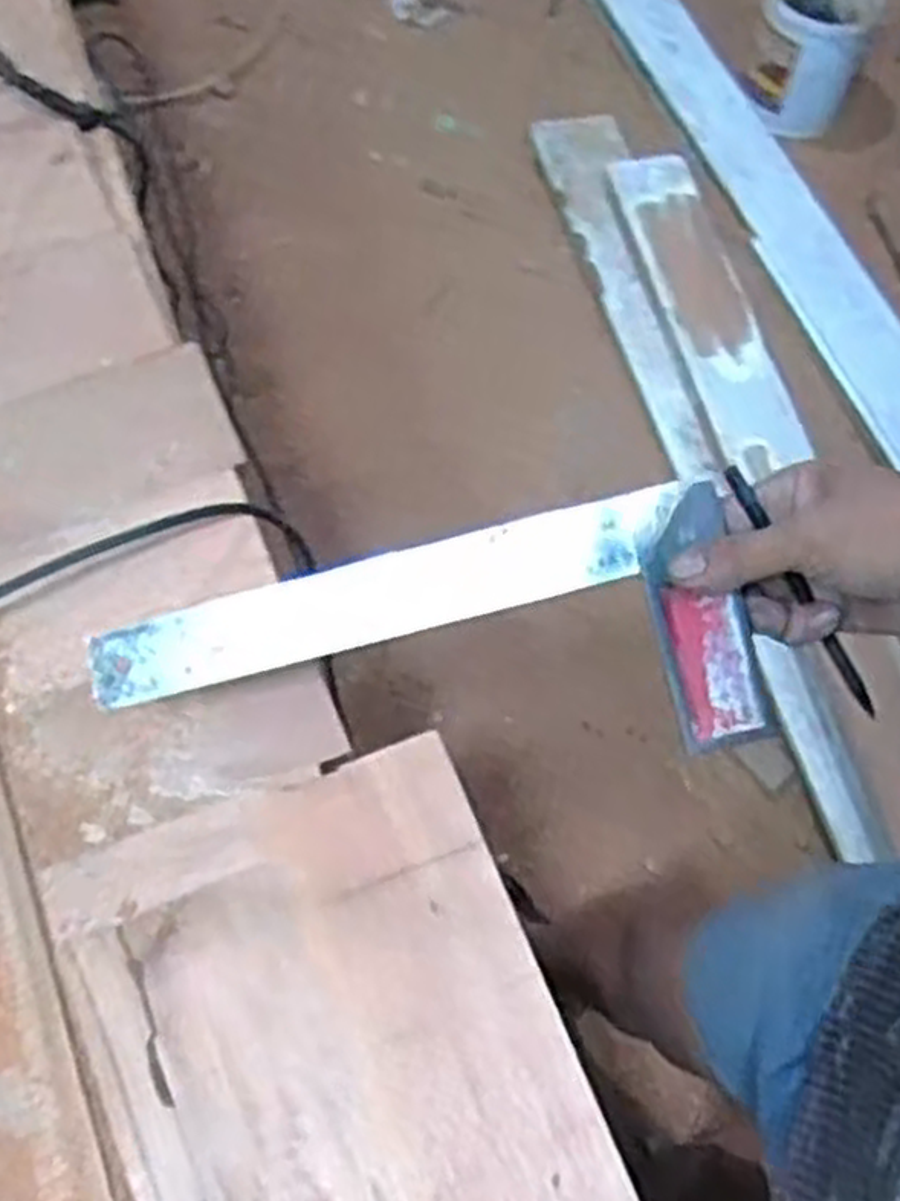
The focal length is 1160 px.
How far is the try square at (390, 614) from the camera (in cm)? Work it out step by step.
Opposite edges: (89, 667), (728, 529)
Physical size ~ 30.3 cm
Size in pixels = sqrt((728 - 89)**2 + (667 - 529)**2) = 654 px
Distance = focal length * physical size / size in pixels = 1160 * 30.3 / 654 = 53.7 cm
